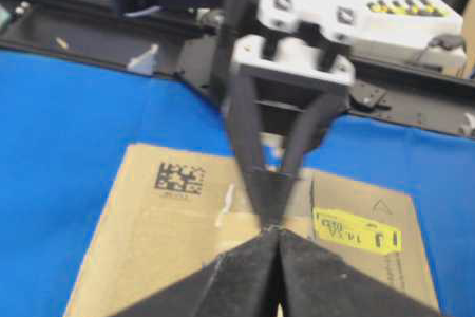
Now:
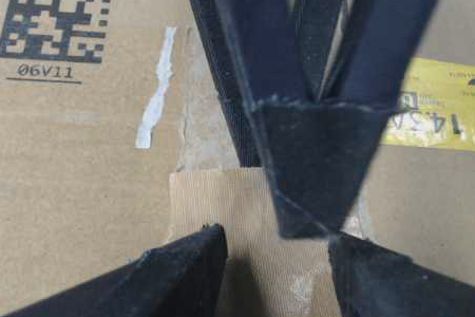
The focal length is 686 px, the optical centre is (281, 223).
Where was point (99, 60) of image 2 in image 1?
[200, 193]
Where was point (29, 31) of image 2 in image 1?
[168, 180]
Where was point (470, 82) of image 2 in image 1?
[366, 225]
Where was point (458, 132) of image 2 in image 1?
[359, 241]
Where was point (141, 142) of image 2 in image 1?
[217, 224]
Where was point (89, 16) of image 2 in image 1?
[195, 177]
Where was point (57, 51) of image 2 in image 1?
[181, 188]
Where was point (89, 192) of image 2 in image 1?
[194, 240]
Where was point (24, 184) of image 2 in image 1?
[167, 233]
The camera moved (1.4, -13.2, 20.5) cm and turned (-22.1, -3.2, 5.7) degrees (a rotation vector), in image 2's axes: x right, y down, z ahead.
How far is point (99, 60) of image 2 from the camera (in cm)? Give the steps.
Same point in image 1: (200, 193)
Lens distortion: small
Corrected for the turn = (200, 193) rotated by (22.1, 3.2, -5.7) degrees = (216, -82)
Shift in y = -82 − 60 = -142 px
Pixels from centre = -82 − 223 = -305 px
Depth = (focal length × move down − pixels from centre × move ahead) / shift = (686 × (-13.2) − (-305) × 20.5) / (-142) = (-9055.2 − (-6252.5)) / (-142) = -2802.7 / (-142) = 19.7 cm
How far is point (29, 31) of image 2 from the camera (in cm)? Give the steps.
Same point in image 1: (168, 180)
Lens distortion: small
Corrected for the turn = (168, 180) rotated by (22.1, 3.2, -5.7) degrees = (180, -94)
Shift in x = 180 − 29 = 151 px
Pixels from centre = 180 − 281 = -101 px
Depth = (focal length × move right − pixels from centre × move ahead) / shift = (686 × 1.4 − (-101) × 20.5) / 151 = (960.4 − (-2070.5)) / 151 = 3030.9 / 151 = 20.1 cm
